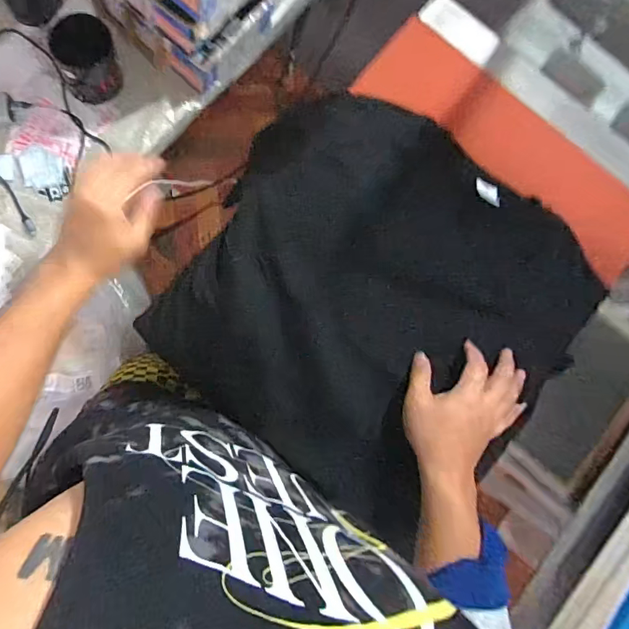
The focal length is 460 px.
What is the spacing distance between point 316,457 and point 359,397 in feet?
0.281

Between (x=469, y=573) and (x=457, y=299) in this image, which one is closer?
(x=469, y=573)

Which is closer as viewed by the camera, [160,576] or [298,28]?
[160,576]

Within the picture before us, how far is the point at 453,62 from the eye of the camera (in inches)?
23.68

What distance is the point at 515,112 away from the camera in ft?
2.005

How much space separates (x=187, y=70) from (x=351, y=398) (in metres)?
0.511

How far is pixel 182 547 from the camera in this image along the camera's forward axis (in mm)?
231

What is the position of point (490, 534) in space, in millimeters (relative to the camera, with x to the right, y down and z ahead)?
(157, 200, 492)

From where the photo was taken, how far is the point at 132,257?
437mm

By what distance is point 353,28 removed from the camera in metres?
0.877

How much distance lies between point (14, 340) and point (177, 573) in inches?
10.47

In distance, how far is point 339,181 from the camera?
22.55 inches

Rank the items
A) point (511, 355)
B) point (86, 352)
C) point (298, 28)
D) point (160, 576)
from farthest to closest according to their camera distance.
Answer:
point (298, 28), point (86, 352), point (511, 355), point (160, 576)

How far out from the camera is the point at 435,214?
584 mm

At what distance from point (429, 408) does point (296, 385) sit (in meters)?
0.147

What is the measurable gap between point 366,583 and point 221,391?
31.9 centimetres

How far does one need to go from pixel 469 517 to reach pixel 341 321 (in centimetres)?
22.9

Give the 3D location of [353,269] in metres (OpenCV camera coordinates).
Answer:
(0.044, -0.060, 0.582)

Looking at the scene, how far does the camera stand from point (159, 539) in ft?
0.746

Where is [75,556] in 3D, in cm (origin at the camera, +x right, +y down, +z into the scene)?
(-10.5, 10.4, 19.9)

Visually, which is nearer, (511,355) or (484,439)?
(484,439)

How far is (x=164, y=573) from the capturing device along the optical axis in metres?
0.213

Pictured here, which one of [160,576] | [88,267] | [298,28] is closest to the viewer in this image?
[160,576]
